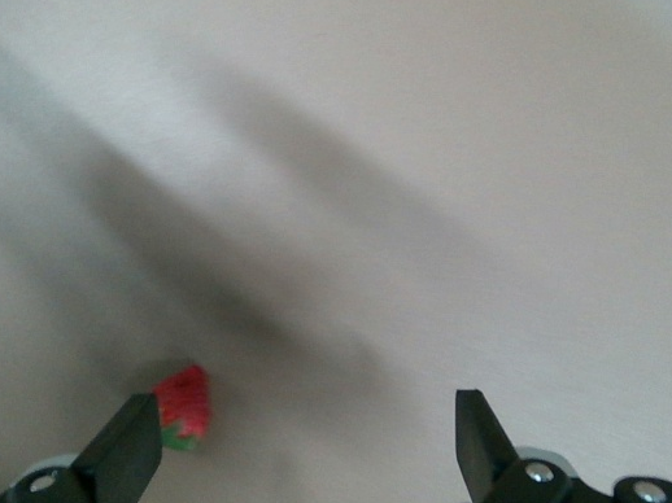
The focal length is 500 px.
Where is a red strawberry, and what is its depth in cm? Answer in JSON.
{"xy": [184, 403], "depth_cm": 22.7}
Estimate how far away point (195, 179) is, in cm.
26.5
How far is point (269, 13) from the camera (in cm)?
28.6
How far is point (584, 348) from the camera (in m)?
0.233
